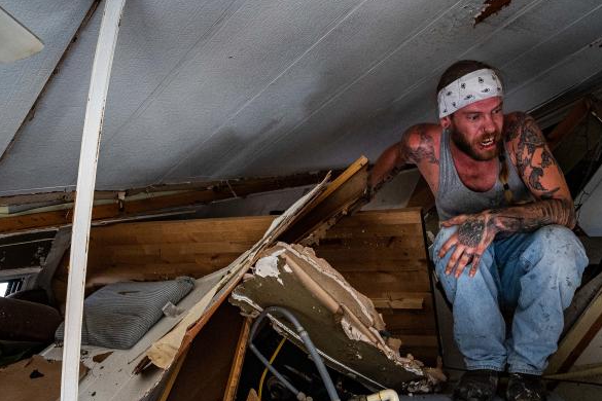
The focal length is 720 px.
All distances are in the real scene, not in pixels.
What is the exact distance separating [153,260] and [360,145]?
117 cm

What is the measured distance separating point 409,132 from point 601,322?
99cm

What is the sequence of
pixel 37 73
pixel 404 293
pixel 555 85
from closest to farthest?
pixel 37 73, pixel 404 293, pixel 555 85

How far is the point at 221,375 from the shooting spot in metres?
2.53

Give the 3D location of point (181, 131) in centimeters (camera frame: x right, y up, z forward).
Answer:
(-45, 26, 272)

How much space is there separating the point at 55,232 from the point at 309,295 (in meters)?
1.61

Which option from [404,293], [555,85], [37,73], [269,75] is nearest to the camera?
[37,73]

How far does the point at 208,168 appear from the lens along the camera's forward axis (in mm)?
3249

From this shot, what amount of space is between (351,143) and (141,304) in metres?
1.33

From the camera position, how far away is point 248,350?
2817mm

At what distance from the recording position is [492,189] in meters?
2.70

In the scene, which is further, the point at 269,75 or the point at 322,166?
the point at 322,166

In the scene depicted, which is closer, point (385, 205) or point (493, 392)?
point (493, 392)

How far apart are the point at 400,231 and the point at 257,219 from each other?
1.88ft

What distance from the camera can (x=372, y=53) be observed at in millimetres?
2637

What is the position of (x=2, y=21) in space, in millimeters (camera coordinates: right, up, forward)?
(-646, 388, 1558)

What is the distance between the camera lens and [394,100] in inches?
126

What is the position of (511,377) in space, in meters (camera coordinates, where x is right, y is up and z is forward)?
(0.70, -0.59, 2.36)

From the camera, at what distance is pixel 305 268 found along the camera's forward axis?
2216 mm

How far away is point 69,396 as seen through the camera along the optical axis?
1.90 meters

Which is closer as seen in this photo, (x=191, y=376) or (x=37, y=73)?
(x=37, y=73)

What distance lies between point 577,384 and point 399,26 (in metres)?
1.46

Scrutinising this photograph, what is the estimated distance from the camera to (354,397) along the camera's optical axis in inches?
91.4
